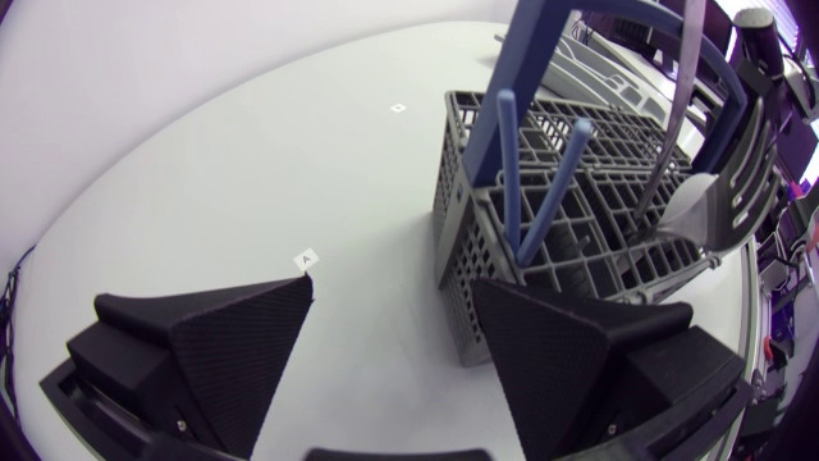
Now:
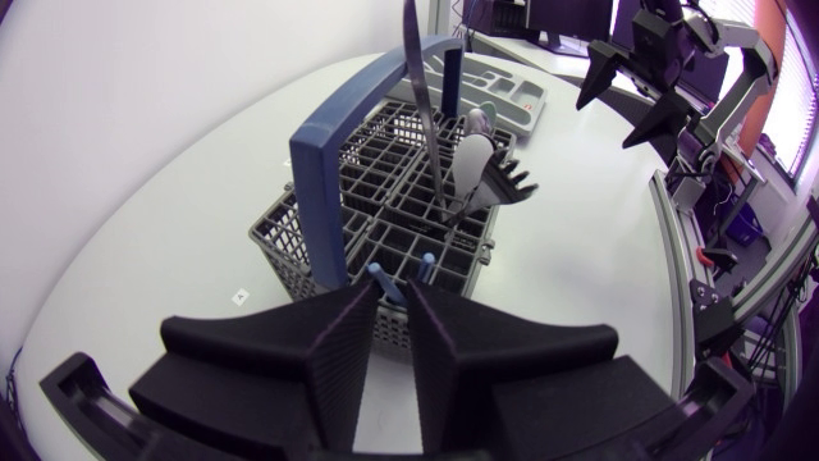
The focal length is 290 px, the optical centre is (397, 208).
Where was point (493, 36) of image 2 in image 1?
[611, 41]
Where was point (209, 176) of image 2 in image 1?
[295, 102]
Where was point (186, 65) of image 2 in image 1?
out of view
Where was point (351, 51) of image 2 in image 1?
[470, 15]
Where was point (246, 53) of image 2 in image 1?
out of view
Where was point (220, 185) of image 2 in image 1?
[308, 114]
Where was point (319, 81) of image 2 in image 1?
[436, 33]
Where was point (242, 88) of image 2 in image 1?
[350, 20]
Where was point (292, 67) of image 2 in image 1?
[408, 12]
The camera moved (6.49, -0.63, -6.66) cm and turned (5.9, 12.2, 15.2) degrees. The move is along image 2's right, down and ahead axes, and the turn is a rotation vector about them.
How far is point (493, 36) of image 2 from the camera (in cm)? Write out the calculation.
Same point in image 1: (611, 41)
Lens distortion: too large to triangulate
Estimated depth ~ 118.9 cm
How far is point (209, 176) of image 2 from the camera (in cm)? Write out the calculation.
Same point in image 1: (295, 102)
Lens distortion: too large to triangulate
Estimated depth ~ 41.2 cm
